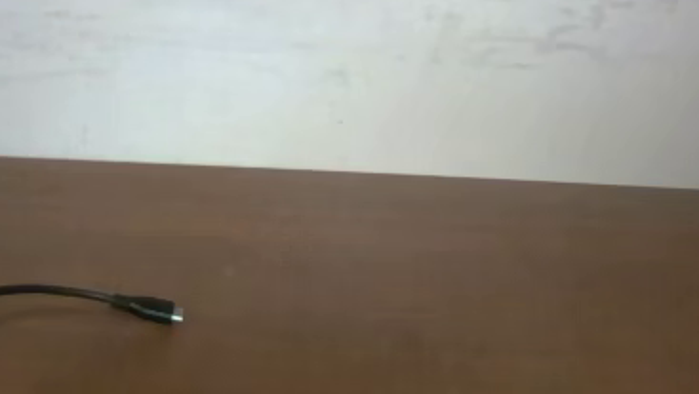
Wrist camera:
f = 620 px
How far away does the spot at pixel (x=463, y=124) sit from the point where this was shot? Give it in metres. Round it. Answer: Somewhere near 0.60 m.
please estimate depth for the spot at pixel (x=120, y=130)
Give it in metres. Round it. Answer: I'd say 0.64 m.
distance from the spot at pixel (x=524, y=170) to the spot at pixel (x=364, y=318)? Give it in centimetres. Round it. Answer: Best guess: 28 cm.
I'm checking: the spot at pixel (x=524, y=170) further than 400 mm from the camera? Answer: yes
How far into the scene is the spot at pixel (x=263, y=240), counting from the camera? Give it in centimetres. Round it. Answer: It's roughly 51 cm from the lens.
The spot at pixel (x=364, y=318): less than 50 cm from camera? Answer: yes
